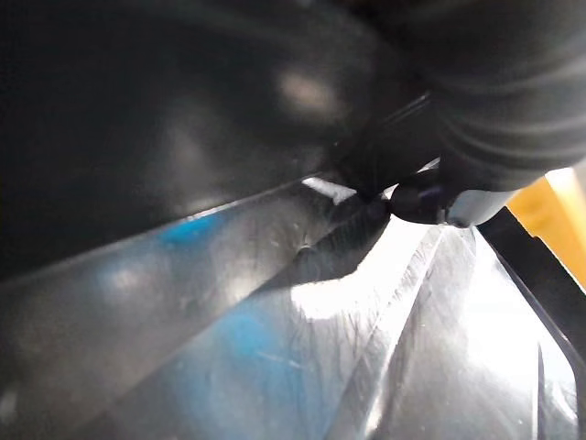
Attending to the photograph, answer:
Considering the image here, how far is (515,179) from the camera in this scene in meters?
0.068

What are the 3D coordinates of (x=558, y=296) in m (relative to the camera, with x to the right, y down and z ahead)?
(0.157, 0.041, 0.169)

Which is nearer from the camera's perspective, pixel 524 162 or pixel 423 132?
pixel 524 162

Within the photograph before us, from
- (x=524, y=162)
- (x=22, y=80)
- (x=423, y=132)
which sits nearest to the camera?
(x=22, y=80)

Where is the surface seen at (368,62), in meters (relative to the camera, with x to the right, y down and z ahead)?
(0.013, -0.033, 0.055)

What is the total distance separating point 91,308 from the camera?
2.32 inches

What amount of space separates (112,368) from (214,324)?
0.021m

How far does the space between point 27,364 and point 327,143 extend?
0.276 ft

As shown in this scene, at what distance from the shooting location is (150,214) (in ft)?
0.218

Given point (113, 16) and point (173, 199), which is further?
point (173, 199)

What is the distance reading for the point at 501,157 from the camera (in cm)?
6.2

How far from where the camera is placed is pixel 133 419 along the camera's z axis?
0.052m

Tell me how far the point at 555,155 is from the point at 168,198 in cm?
8.4

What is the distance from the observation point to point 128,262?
0.217ft

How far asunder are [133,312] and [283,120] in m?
0.055

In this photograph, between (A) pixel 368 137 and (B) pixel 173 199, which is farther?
(A) pixel 368 137

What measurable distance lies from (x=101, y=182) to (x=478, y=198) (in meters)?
0.091

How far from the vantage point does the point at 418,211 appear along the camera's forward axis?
0.316 ft

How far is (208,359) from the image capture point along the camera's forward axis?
2.48 inches

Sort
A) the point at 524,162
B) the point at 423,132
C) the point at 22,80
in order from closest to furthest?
the point at 22,80, the point at 524,162, the point at 423,132

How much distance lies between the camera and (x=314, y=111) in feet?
0.220

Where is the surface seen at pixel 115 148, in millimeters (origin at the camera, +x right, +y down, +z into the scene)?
(-31, -14, 47)
